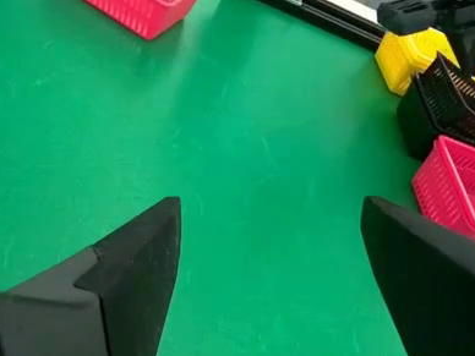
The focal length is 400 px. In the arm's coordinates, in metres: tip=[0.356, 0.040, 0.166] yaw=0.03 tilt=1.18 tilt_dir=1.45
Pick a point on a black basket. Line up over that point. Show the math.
Black basket: pixel (447, 107)
Where the gripper would land: below the picture
Offset right in the picture ≈ 0.282 m
Offset up in the picture ≈ 0.280 m
Picture right, in the arm's axes = (cos(yaw), sin(yaw)) = (cos(0.03), sin(0.03)) = (1.000, 0.030)
Picture up, in the arm's axes = (-sin(yaw), cos(yaw)) = (-0.030, 1.000)
Move = offset right * picture right + offset up * picture up = 0.282 * (1.000, 0.030) + 0.280 * (-0.030, 1.000) = (0.274, 0.288) m
New position = tip + move = (0.356, 0.040) + (0.274, 0.288) = (0.630, 0.328) m
Length of the move = sqrt(0.274^2 + 0.288^2) = 0.398 m
Lined up before the move (within 0.02 m)? 0.398 >= 0.02, so no
